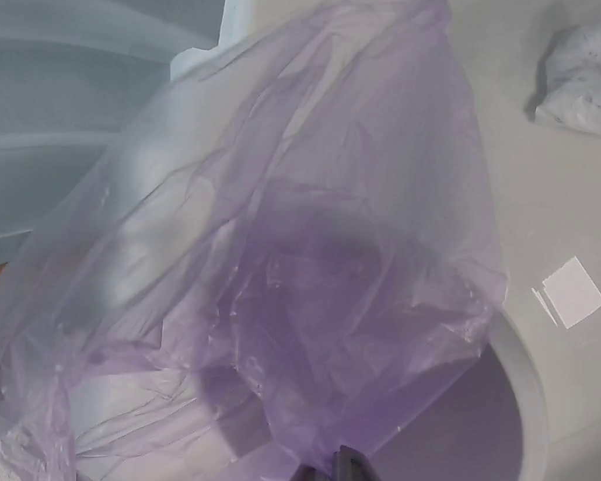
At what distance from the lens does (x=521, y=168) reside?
0.256 meters

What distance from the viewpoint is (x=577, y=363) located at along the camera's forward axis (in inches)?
8.80

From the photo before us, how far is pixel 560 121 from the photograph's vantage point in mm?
204

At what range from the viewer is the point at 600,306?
8.32 inches

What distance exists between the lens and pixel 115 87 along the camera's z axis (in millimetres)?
433

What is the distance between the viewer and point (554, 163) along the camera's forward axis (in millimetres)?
236

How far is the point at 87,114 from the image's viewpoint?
406 millimetres

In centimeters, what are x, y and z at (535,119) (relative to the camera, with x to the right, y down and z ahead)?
(22.2, -13.0, 24.1)

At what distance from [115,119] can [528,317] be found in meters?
0.631

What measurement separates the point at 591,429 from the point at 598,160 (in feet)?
0.984

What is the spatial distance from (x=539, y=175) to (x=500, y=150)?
4.7 cm

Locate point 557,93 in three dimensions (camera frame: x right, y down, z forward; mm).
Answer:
(212, -140, 199)

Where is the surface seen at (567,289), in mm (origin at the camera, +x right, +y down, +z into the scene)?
(270, 37, 234)

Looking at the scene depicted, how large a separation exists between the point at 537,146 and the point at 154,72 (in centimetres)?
56.6

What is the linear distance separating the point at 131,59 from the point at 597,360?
29.74 inches

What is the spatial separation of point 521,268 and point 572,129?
0.151m

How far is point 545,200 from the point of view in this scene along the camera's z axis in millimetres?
245

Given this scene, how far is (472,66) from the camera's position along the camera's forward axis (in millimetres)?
271
